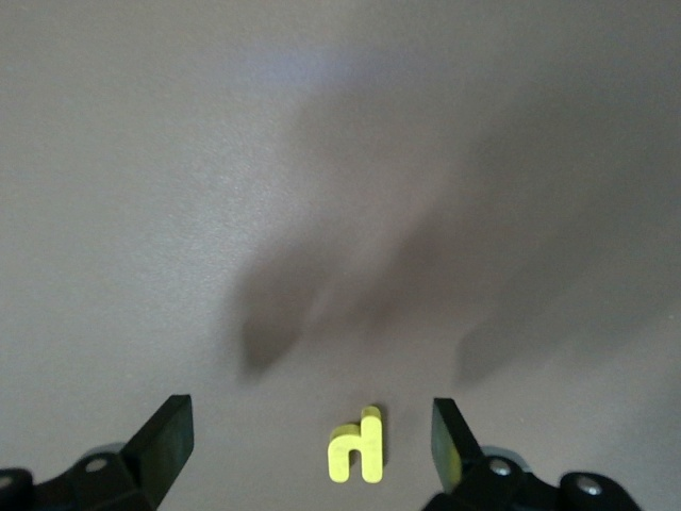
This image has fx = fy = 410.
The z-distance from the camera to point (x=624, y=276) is 6 inches.
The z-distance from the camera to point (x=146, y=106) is 6 inches.
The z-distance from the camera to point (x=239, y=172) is 6 inches.
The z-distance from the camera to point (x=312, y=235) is 6 inches.
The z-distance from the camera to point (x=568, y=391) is 7 inches.
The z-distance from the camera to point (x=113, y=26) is 6 inches.
